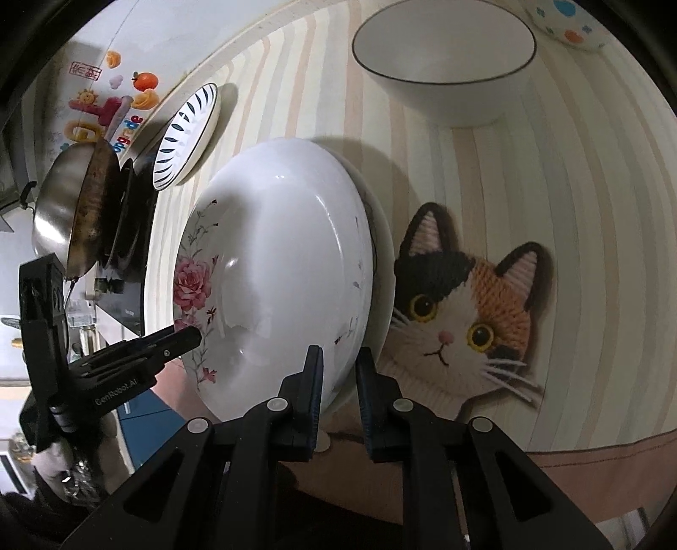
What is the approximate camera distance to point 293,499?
19.4 centimetres

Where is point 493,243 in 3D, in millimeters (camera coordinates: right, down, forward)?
(94, -26, 137)

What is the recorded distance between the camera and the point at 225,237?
0.220m

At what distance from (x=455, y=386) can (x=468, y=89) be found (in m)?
0.169

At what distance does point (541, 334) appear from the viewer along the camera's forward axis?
0.120 metres

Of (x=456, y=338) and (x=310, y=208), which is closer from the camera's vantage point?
(x=456, y=338)

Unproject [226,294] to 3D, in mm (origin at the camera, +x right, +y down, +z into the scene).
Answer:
(-103, 8, 223)

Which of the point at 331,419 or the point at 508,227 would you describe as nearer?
the point at 508,227

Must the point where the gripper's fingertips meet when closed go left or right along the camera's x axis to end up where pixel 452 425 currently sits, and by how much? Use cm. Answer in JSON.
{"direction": "right", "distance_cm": 3.5}

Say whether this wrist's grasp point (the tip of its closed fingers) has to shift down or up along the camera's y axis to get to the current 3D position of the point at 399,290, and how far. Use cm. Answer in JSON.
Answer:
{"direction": "up", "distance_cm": 3.4}

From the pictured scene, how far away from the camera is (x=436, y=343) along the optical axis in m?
0.151

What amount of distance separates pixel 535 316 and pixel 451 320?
0.054 m

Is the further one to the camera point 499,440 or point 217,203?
point 217,203

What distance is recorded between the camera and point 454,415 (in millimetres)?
142

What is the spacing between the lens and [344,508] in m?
0.173

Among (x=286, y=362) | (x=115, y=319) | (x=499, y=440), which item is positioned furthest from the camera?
(x=115, y=319)

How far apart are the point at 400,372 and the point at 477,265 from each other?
0.083 metres

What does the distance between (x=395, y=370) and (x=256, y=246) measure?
0.478ft

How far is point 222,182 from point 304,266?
4.30 inches

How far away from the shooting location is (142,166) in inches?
17.80

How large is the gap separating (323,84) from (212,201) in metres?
0.157

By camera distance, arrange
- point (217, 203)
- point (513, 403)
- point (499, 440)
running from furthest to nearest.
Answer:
point (217, 203) → point (513, 403) → point (499, 440)

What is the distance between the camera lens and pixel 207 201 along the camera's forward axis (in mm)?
207

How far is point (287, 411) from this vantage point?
7.4 centimetres

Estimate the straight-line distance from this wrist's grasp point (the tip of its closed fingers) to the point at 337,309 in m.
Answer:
0.038

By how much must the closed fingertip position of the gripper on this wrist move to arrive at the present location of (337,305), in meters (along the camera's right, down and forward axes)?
(-0.002, -0.024, 0.032)

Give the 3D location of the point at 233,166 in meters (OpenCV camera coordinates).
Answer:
(-0.088, -0.100, 0.189)
